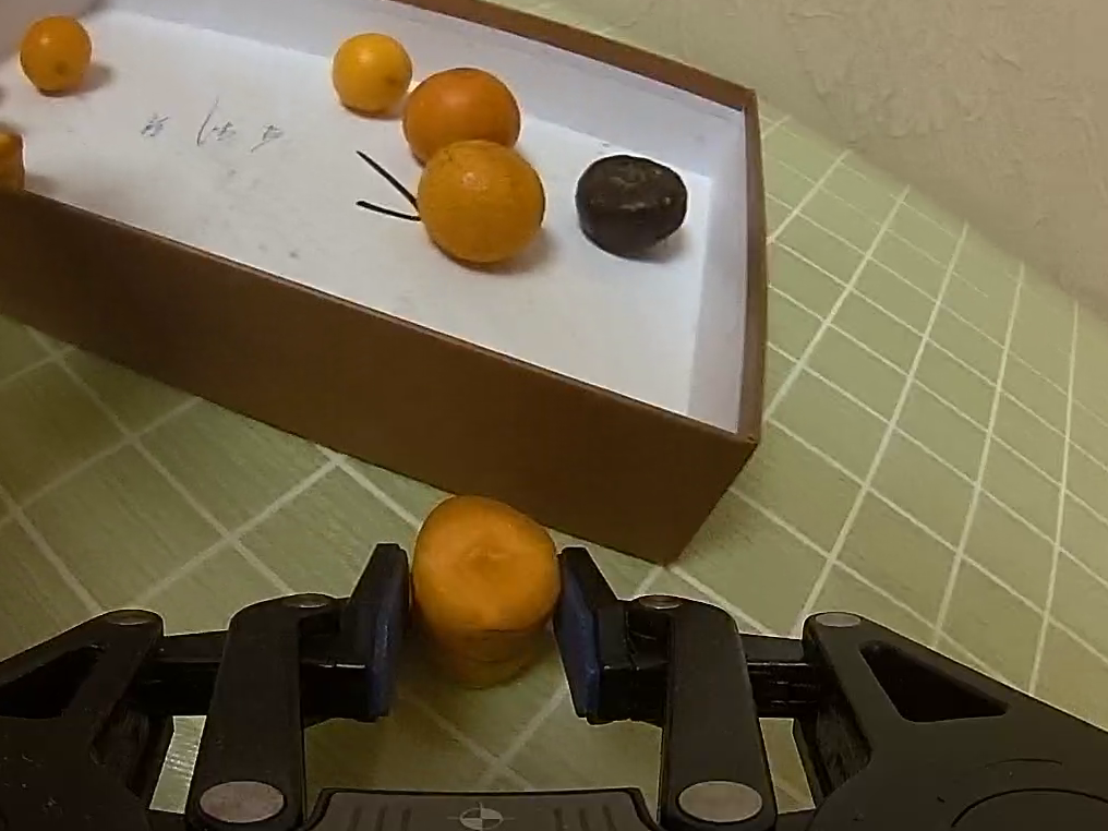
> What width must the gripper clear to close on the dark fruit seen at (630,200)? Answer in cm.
I'd put it at 3.8 cm.
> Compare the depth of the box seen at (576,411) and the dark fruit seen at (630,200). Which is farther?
The dark fruit, by depth.
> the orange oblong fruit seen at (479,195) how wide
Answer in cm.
The orange oblong fruit seen at (479,195): about 3.9 cm.
